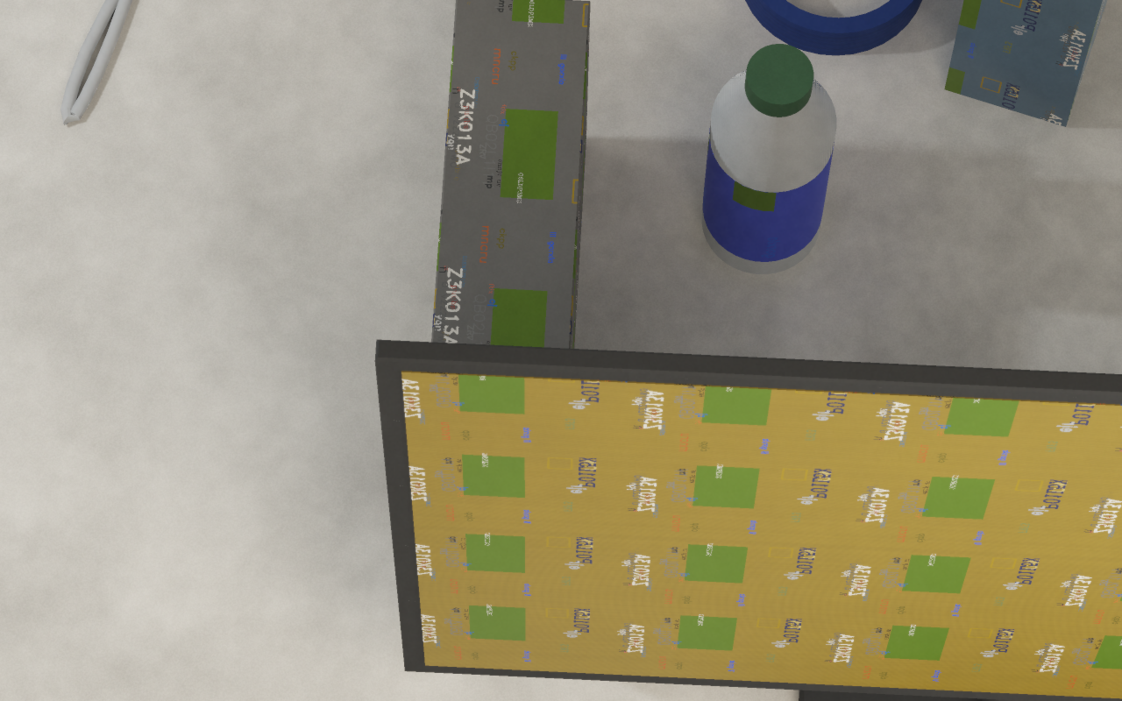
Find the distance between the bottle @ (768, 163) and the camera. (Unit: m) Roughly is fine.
That's 1.8 meters.
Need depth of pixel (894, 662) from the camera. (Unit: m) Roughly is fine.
Roughly 1.7 meters from the viewpoint.
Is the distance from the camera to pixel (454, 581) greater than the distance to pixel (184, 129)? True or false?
false
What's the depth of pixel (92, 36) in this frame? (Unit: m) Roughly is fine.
The camera is 1.9 meters from pixel (92, 36).
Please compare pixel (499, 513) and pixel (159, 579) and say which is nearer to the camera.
pixel (499, 513)
